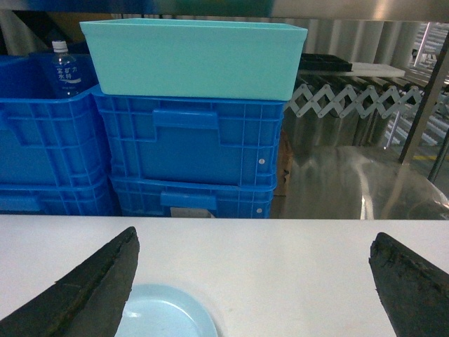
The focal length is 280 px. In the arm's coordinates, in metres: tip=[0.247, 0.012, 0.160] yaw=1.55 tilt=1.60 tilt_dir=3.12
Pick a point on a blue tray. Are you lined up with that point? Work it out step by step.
Blue tray: pixel (165, 316)
Spot straight below the gripper: below the image
Error right in the image ≈ -0.088 m
Error up in the image ≈ 0.139 m
Image right, in the arm's axes = (cos(yaw), sin(yaw)) = (cos(1.55), sin(1.55)) = (0.021, 1.000)
Image up, in the arm's axes = (-sin(yaw), cos(yaw)) = (-1.000, 0.021)
Move = error right × image right + error up × image up = -0.088 × (0.021, 1.000) + 0.139 × (-1.000, 0.021) = (-0.141, -0.085) m
New position = tip + move = (0.247, 0.012) + (-0.141, -0.085) = (0.106, -0.073) m
Distance to move = √((-0.141)² + (-0.085)²) = 0.165 m
Lined up (within 0.02 m)? 0.165 ≥ 0.02, so no
